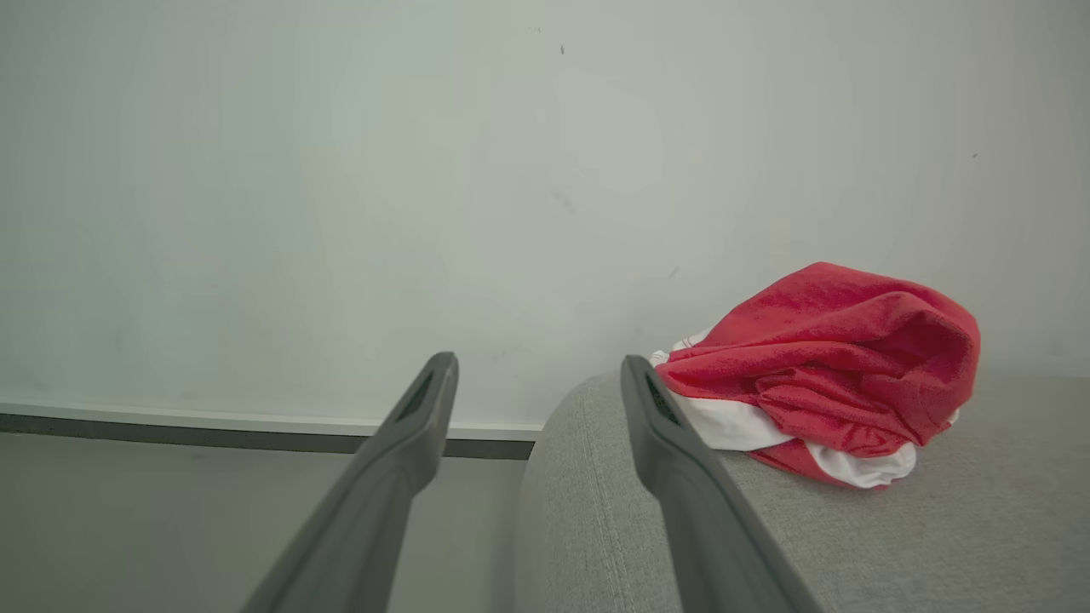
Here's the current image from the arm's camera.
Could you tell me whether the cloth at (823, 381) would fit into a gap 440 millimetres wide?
Yes
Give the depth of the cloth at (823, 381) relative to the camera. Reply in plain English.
In camera coordinates, the cloth at (823, 381) has a depth of 229 millimetres.
